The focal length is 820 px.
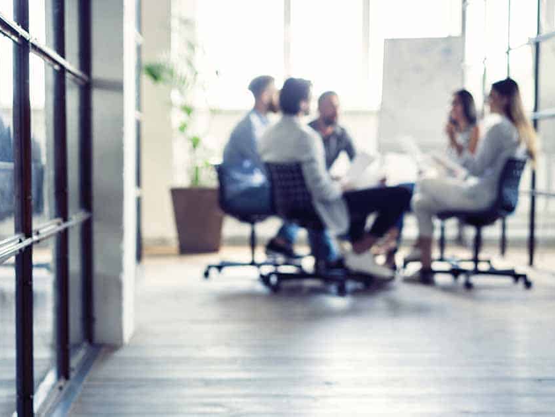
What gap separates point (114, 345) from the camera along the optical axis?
135 inches

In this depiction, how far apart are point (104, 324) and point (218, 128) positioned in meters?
4.02

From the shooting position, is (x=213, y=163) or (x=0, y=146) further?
(x=213, y=163)

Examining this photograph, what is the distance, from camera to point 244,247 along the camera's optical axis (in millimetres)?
7163

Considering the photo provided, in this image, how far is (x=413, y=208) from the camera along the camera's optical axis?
533cm

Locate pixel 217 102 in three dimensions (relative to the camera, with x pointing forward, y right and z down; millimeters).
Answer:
(7314, -535, -948)

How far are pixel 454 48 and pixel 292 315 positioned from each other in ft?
6.22

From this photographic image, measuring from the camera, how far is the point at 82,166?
128 inches

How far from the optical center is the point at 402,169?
20.3ft

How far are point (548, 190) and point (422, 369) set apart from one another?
9.57 feet

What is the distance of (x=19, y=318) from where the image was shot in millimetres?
2161

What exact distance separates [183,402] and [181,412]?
0.10m

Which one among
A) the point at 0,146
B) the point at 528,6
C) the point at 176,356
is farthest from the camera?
the point at 528,6

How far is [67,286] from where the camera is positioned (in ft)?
9.17

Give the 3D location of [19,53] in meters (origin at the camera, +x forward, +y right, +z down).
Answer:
(2.15, -0.68, -0.41)

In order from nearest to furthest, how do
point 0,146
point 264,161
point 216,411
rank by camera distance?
point 0,146
point 216,411
point 264,161

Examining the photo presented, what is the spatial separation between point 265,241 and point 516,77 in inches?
99.6

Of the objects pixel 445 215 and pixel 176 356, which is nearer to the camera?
pixel 176 356

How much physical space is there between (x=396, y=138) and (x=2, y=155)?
3.45 m

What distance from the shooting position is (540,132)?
225 inches

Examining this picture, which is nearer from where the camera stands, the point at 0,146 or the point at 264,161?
the point at 0,146

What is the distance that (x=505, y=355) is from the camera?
333 centimetres

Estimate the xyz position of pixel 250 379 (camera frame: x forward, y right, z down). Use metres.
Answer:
(2.91, -0.10, 0.61)
